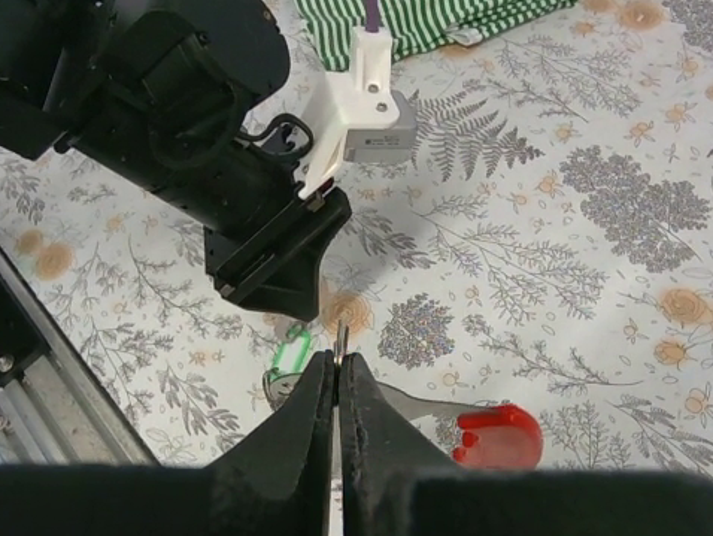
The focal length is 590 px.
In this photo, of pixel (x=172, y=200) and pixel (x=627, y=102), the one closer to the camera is pixel (x=172, y=200).
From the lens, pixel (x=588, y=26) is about 578 mm away.
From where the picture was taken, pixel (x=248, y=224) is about 342 mm away.
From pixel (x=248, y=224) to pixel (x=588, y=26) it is 427 mm.
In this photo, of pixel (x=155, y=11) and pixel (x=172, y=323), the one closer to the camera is pixel (x=155, y=11).
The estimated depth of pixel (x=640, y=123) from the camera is 513 mm.
